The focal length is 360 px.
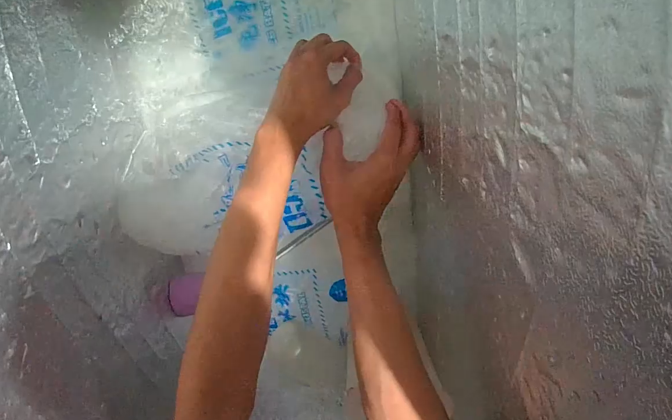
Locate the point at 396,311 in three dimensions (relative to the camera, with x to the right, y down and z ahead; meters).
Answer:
(0.061, 0.101, 0.346)

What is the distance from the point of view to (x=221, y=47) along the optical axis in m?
0.490

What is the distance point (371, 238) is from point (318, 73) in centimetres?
18.8

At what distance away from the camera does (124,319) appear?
0.388 m

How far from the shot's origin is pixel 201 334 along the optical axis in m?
0.280

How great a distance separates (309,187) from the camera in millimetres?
411

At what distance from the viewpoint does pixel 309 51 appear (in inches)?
14.78

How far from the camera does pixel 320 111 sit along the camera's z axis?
14.45 inches

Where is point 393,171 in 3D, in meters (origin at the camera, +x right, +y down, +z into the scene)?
(0.064, -0.043, 0.395)

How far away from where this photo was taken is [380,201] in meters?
0.392

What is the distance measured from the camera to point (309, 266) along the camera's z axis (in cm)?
56.7

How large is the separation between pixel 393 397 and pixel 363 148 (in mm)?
255

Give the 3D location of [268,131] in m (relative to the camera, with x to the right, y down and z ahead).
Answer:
(-0.069, -0.081, 0.358)

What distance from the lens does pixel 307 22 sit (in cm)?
46.8
